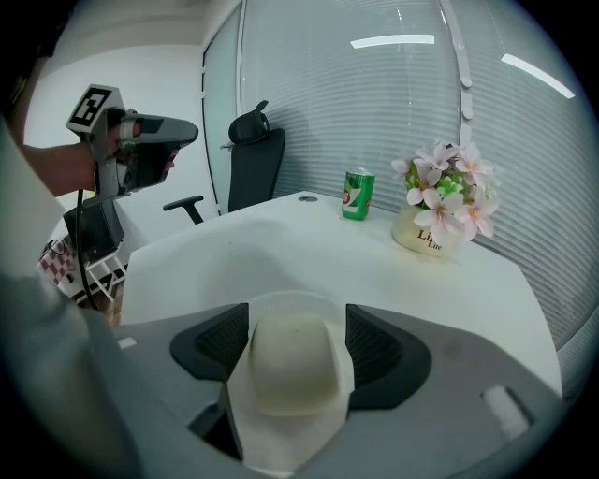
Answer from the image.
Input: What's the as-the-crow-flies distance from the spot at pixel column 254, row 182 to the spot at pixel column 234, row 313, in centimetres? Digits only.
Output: 66.3
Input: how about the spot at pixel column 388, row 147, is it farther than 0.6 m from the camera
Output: No
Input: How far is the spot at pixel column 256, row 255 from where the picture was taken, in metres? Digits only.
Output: 0.219
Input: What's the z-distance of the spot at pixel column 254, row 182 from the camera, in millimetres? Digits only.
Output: 632
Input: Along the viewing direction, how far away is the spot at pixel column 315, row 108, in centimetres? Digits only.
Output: 44.8
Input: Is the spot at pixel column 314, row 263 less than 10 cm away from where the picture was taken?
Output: No
